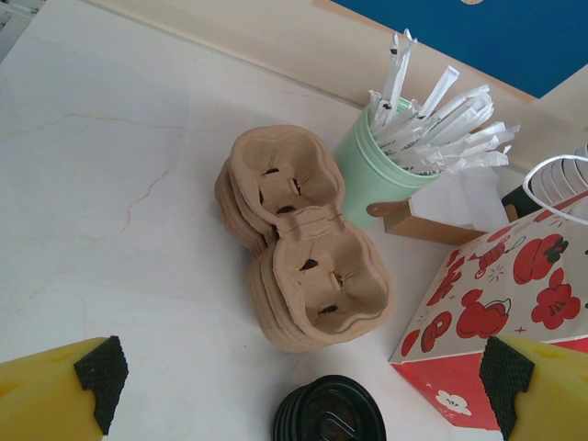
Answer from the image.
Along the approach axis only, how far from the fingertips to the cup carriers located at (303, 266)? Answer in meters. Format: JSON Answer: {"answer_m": 0.235}
